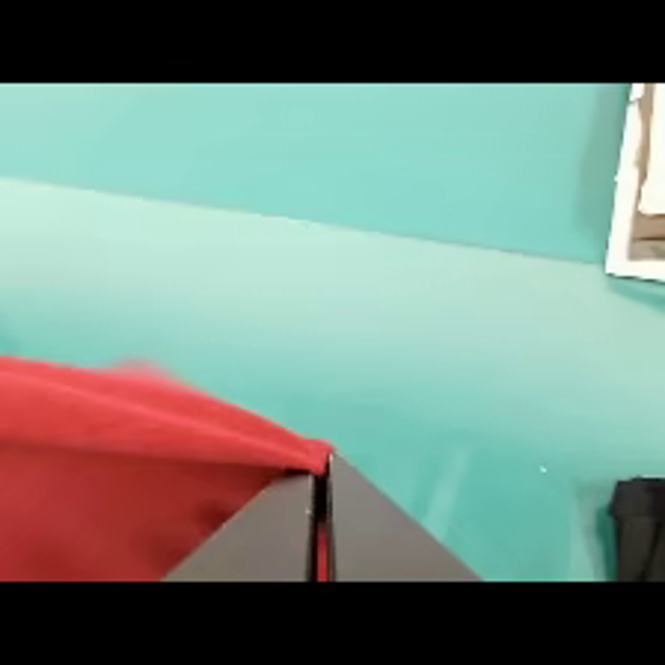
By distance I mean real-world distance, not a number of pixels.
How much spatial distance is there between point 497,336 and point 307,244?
0.207 metres

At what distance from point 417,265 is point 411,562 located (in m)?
0.594

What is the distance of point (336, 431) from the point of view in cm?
61.0

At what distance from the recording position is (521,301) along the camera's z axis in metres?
0.653

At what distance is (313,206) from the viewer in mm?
703

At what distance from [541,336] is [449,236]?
0.136 metres

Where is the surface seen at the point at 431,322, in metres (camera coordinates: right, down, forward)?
(0.137, -0.045, 0.651)

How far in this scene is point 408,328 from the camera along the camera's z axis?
0.651 meters

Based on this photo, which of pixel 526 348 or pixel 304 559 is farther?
pixel 526 348

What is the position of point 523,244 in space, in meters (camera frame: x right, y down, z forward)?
(0.233, -0.123, 0.673)

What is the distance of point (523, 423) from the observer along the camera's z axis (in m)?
0.622

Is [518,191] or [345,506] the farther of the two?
[518,191]

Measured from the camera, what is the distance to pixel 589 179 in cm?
69.6

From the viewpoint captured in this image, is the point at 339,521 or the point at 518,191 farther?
the point at 518,191

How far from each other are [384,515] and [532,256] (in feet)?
1.979

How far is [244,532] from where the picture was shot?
0.120 m

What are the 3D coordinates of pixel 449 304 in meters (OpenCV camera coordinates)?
(0.156, -0.063, 0.657)

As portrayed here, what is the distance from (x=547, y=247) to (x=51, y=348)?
488mm

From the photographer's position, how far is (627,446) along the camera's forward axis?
0.597 meters

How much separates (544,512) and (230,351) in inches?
12.30

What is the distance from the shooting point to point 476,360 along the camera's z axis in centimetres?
63.0
